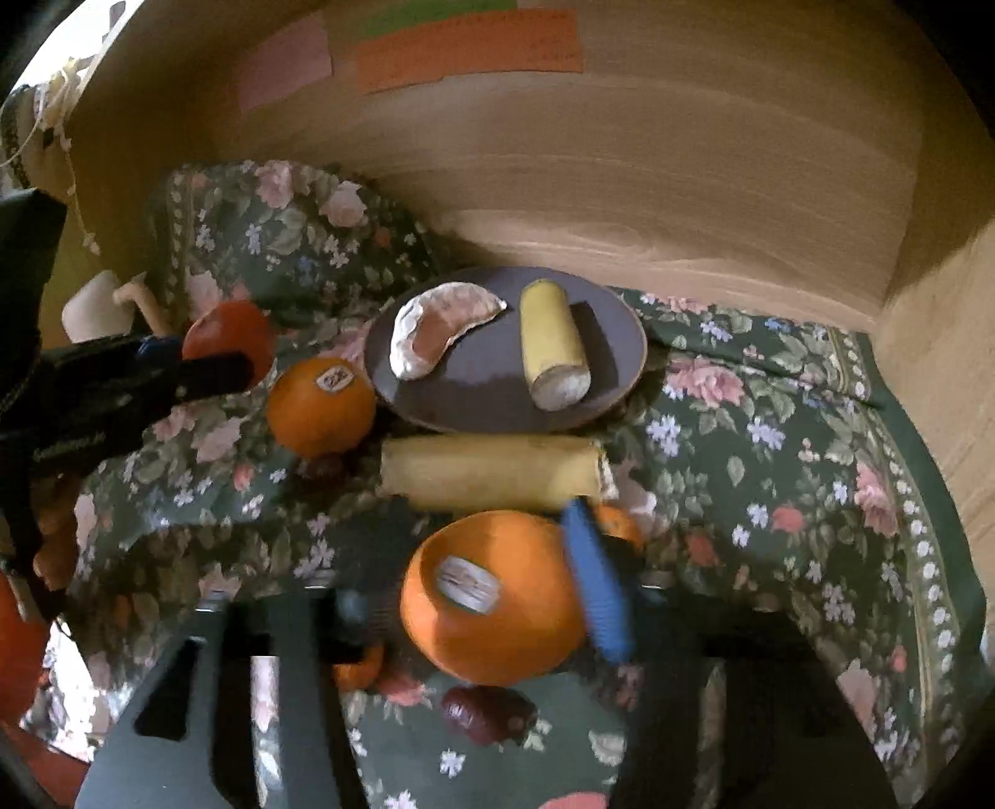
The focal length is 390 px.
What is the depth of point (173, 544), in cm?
16.1
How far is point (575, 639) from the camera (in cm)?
10.1
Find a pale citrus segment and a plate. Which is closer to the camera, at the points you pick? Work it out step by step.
Pale citrus segment: at (436, 327), depth ≈ 26.5 cm
Plate: at (485, 392), depth ≈ 23.5 cm
Compare the depths: 23.5 < 26.5
Closer to the camera: plate
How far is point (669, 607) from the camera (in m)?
0.066
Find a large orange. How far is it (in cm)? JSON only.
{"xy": [492, 598], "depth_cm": 9.9}
